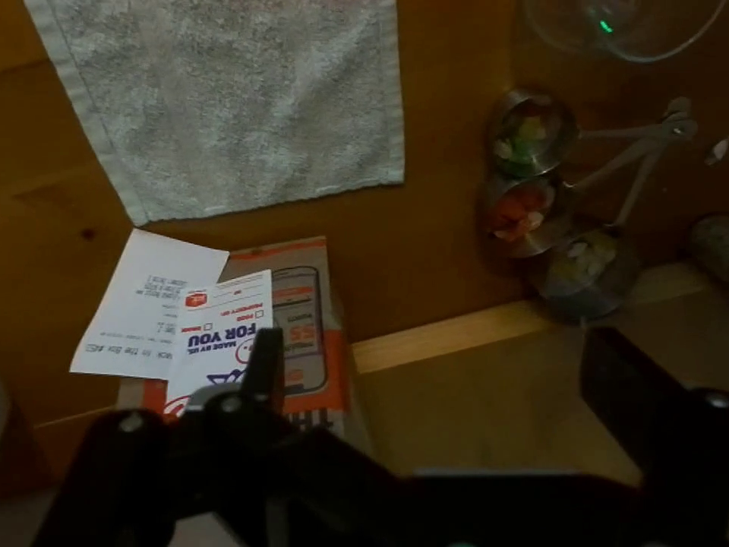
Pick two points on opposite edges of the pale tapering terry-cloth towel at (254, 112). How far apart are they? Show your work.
Actual size ≈ 23.4 cm
Edge pixels: (77, 112), (402, 112)
Apparent size = 402 − 77 = 325 px
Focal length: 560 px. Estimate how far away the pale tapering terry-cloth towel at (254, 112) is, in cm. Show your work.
Depth = focal length × actual size ÷ apparent size = 560 × 23.4 ÷ 325 = 40.3 cm
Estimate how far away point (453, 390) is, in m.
0.492
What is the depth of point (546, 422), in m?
0.457
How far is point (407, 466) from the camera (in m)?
0.454
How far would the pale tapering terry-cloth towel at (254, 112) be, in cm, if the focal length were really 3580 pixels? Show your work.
Depth = focal length × actual size ÷ apparent size = 3580 × 23.4 ÷ 325 = 257.8 cm
